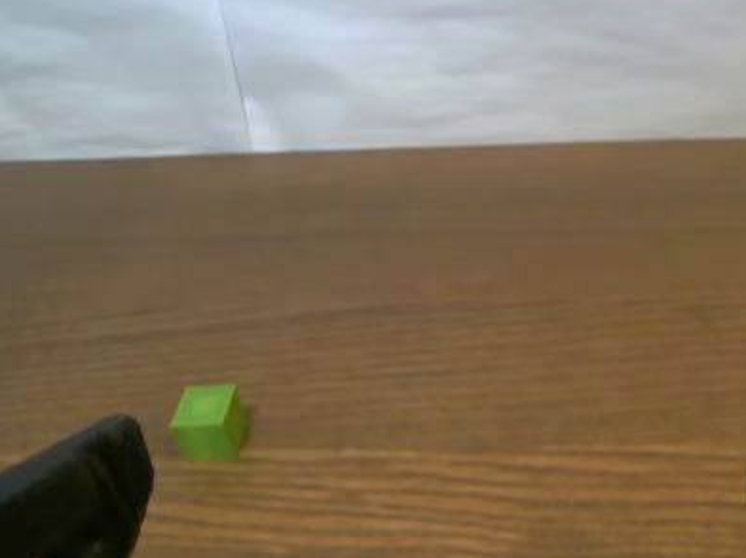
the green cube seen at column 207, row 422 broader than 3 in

no

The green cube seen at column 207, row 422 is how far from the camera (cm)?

30.7 cm

